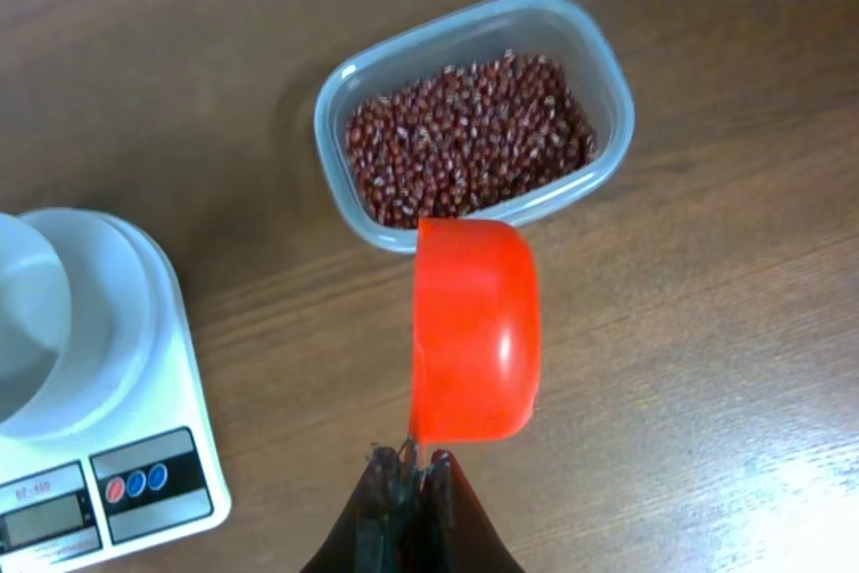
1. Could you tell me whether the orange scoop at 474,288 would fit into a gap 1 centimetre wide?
No
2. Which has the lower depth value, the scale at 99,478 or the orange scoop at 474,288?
The orange scoop is the nearer one.
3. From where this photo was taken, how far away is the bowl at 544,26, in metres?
Depth: 0.286 metres.
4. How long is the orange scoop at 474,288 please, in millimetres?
About 44 millimetres.
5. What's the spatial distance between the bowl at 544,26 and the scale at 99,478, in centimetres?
roughly 37.4 centimetres
